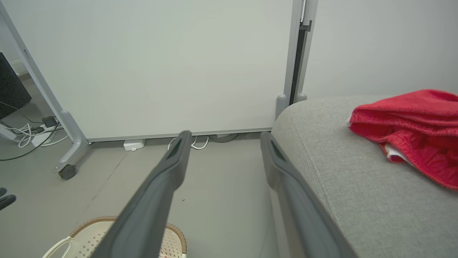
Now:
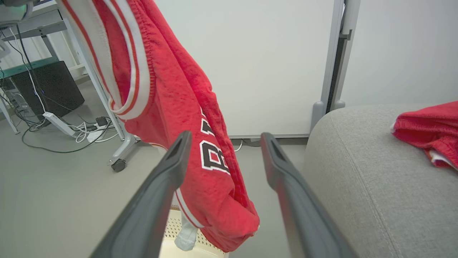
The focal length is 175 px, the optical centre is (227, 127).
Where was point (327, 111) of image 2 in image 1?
[289, 104]
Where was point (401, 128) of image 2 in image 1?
[357, 122]
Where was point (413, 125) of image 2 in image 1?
[368, 119]
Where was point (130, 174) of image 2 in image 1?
[83, 181]
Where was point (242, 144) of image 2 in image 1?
[208, 140]
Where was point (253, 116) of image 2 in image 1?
[217, 111]
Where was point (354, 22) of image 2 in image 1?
[314, 12]
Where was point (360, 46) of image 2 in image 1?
[320, 38]
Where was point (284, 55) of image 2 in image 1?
[245, 46]
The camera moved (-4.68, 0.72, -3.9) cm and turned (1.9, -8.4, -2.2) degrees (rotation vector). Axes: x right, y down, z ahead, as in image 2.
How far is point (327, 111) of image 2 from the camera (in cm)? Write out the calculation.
In image 1: (289, 104)
Lens distortion: small
Without the rotation = (289, 104) rotated by (-1.9, 8.4, 2.2) degrees = (320, 112)
Shift in x = 320 - 327 = -7 px, too small to triangulate
Depth by eye ~ 72.7 cm
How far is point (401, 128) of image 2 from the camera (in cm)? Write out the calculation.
In image 1: (357, 122)
Lens distortion: too large to triangulate
Depth by eye ~ 28.1 cm
